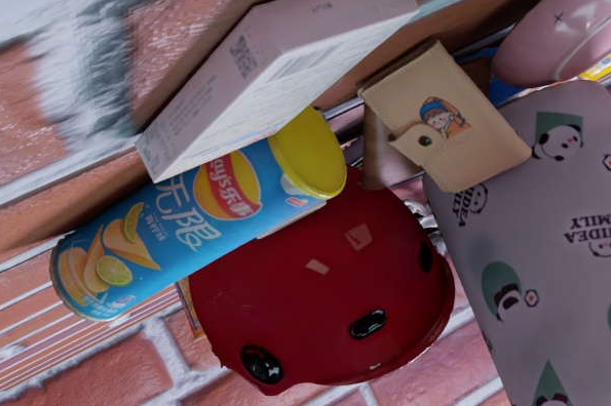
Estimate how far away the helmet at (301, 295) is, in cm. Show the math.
Edge pixels: (222, 365), (424, 229)
Actual size ~ 20.7 cm
Size in pixels = sqrt((424 - 222)**2 + (365 - 229)**2) = 244 px
Focal length ~ 940 px
Distance from the camera = focal length * actual size / size in pixels = 940 * 20.7 / 244 = 79.7 cm
